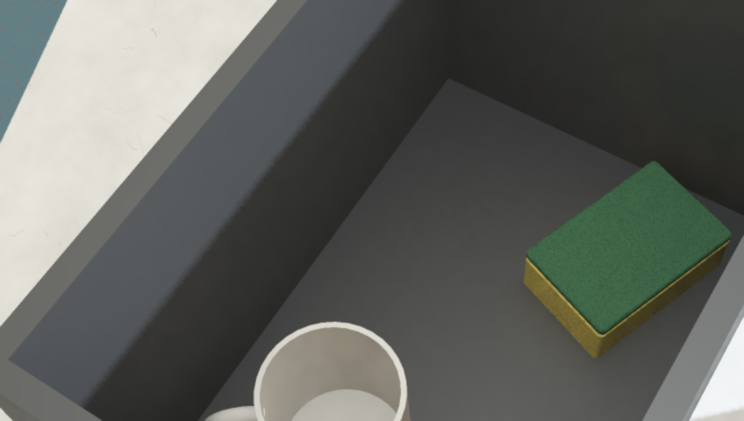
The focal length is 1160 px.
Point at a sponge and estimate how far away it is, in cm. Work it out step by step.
Location: (625, 258)
Endpoints: (551, 312), (698, 201)
Size in pixels = sqrt((698 - 551)^2 + (312 - 201)^2) = 184 px
Actual size: about 11.1 cm
Distance from the camera = focal length * actual size / size in pixels = 1160 * 11.1 / 184 = 70.0 cm
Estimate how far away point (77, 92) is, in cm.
82.5
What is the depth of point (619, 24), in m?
0.660
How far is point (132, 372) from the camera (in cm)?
58.6
